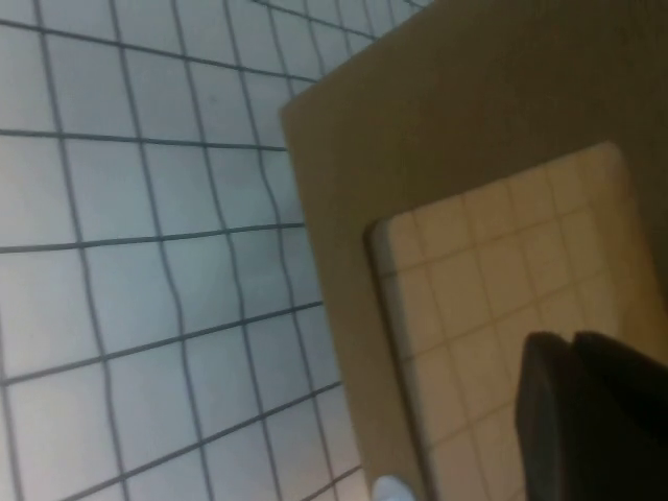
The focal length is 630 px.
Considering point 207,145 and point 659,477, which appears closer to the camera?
point 659,477

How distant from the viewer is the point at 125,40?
32.5 cm

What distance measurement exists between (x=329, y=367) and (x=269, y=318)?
57 mm

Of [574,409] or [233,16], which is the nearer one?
[574,409]

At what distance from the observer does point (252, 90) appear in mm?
390

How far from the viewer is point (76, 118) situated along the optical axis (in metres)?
0.29

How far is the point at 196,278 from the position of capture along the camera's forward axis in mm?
319

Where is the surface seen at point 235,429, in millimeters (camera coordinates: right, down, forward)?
(-45, 85, 314)

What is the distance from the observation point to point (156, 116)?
0.33 metres

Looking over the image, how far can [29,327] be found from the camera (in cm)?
25.0

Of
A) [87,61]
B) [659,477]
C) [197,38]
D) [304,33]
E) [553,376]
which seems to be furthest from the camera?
[304,33]

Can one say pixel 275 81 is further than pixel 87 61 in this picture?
Yes

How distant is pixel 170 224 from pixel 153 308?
0.04m

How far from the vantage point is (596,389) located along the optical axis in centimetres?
9.1

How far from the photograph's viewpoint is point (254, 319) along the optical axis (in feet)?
1.12

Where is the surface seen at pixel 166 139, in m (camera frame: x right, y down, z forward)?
(-0.082, -0.061, 0.328)

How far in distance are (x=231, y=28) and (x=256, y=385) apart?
0.22m

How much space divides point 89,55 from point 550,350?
0.28 meters

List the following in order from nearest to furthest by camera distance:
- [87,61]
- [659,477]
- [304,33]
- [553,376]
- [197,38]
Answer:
[659,477]
[553,376]
[87,61]
[197,38]
[304,33]

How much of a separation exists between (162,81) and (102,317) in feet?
0.44

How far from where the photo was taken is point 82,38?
30.5 cm

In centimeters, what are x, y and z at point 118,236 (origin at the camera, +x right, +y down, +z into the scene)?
(-9.5, -1.0, 29.1)

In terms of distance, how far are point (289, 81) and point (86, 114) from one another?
0.16 metres
